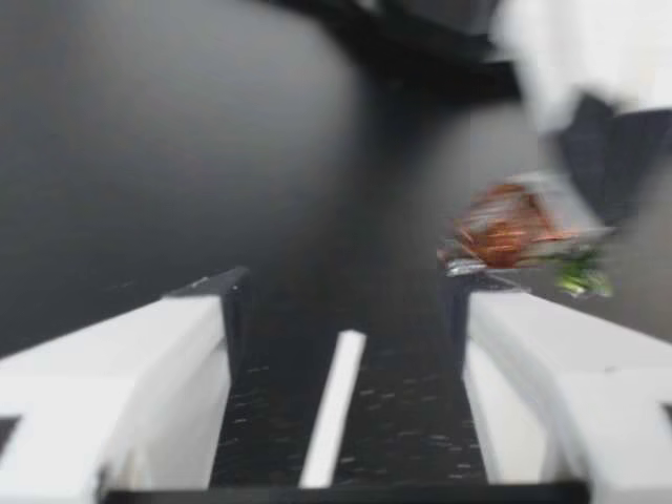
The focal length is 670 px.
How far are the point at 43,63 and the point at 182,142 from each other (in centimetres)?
10.7

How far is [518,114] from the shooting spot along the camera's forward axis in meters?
0.529

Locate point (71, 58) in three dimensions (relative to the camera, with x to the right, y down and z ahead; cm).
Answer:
(-18.4, -12.3, 43.1)

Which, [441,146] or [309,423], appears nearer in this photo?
[309,423]

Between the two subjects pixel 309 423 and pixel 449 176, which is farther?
pixel 449 176

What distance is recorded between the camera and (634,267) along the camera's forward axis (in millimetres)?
436

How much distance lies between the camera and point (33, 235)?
32.8 cm

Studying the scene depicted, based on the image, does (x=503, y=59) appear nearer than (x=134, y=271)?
No

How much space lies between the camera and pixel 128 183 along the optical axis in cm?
36.9

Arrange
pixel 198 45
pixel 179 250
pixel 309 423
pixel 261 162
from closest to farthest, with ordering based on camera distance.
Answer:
pixel 309 423, pixel 179 250, pixel 261 162, pixel 198 45

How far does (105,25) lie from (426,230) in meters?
0.268

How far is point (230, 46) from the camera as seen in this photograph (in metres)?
0.489

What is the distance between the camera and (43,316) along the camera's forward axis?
29.9cm

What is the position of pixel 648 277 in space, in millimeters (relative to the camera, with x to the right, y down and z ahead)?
(188, 19, 431)

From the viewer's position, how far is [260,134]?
1.406ft

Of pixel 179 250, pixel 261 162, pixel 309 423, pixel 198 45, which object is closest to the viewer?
pixel 309 423

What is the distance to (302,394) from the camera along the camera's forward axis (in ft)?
1.006

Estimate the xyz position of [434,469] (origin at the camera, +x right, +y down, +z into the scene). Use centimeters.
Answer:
(3.4, 9.9, 29.7)

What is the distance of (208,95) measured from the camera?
44.3cm

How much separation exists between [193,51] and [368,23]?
16.4 centimetres

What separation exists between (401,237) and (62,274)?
0.185 metres

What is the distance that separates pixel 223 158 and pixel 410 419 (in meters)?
0.194

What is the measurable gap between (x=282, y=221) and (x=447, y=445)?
154mm
